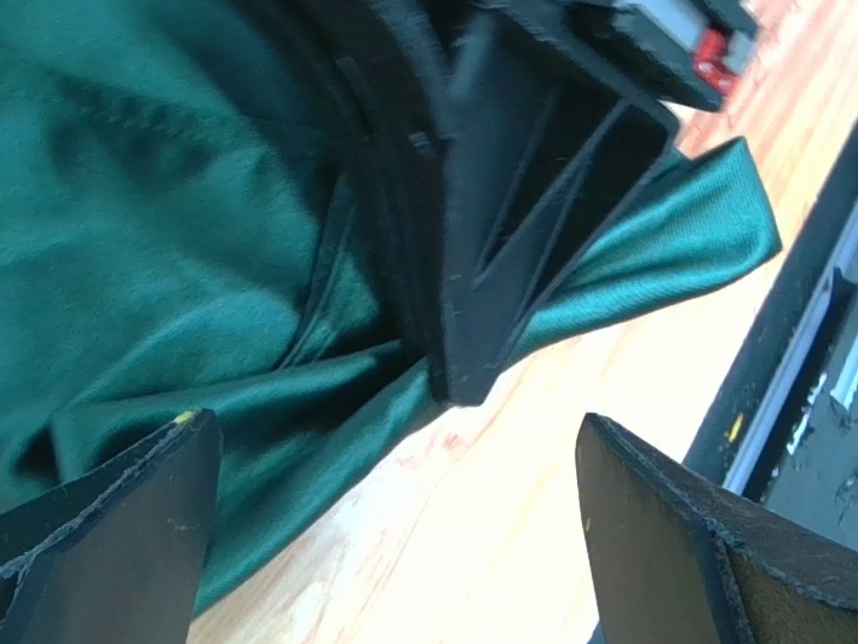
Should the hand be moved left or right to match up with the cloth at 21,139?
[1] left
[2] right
1
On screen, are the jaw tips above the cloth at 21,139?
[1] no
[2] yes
1
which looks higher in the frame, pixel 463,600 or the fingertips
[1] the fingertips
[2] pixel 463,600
1
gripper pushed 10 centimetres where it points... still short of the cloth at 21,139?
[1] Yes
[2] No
2
